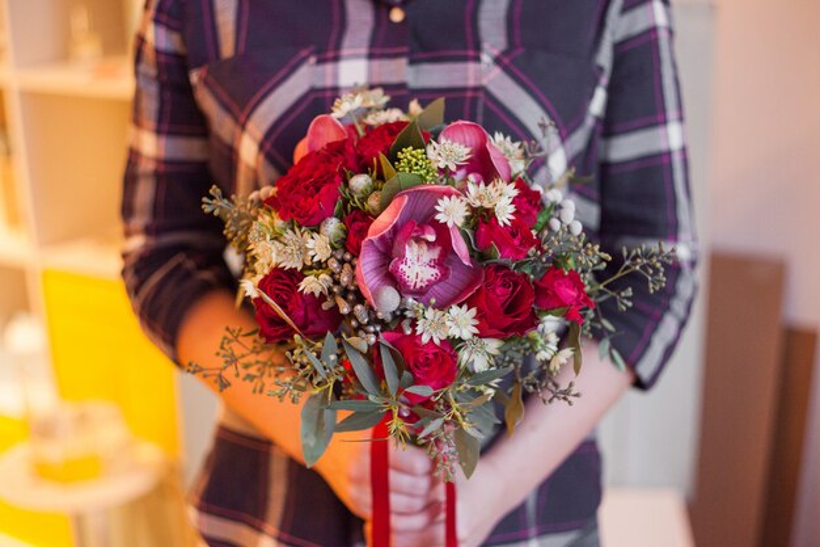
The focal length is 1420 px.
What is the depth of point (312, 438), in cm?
102.4
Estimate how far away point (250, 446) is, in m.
1.331
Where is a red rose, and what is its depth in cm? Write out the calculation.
Location: (291, 307)
Edge pixels: (260, 289), (333, 331)
Size in the image = √((333 − 260)² + (331 − 289)²) = 84 px
Real size ≈ 6.1 cm
Distance from the camera = focal length × real size ÷ size in the image = 1420 × 6.1 ÷ 84 = 103.1 cm
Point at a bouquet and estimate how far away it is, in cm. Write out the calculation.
Location: (414, 282)
Edge pixels: (206, 211), (658, 286)
Size in the image = √((658 − 206)² + (286 − 211)²) = 458 px
Real size ≈ 33.0 cm
Distance from the camera = focal length × real size ÷ size in the image = 1420 × 33.0 ÷ 458 = 102.3 cm
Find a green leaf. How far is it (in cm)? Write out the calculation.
Location: (316, 428)
Edge pixels: (311, 466), (320, 394)
Size in the image = √((320 − 311)² + (466 − 394)²) = 73 px
Real size ≈ 5.3 cm
Distance from the camera = focal length × real size ÷ size in the image = 1420 × 5.3 ÷ 73 = 103.1 cm
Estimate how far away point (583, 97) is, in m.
1.237
